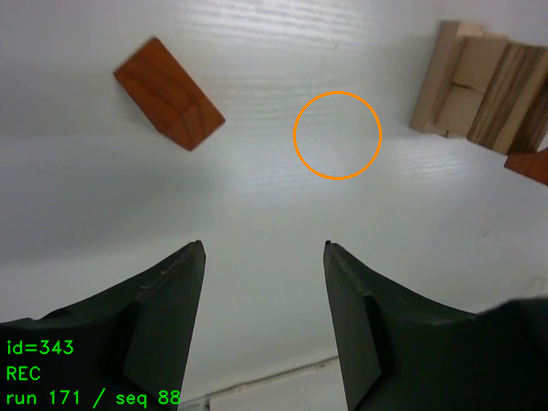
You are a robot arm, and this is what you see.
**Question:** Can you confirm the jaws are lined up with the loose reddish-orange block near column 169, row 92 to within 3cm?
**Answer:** Nope.

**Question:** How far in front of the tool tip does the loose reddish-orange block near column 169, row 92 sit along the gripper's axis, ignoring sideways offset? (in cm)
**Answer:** 7cm.

